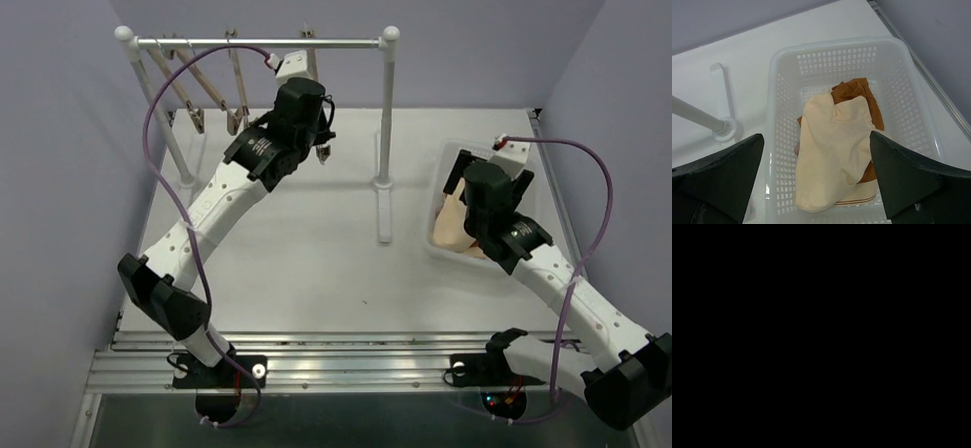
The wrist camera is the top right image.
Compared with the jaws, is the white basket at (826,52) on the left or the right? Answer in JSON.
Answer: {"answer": "right"}
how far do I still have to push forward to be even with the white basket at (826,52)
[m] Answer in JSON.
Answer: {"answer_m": 0.250}
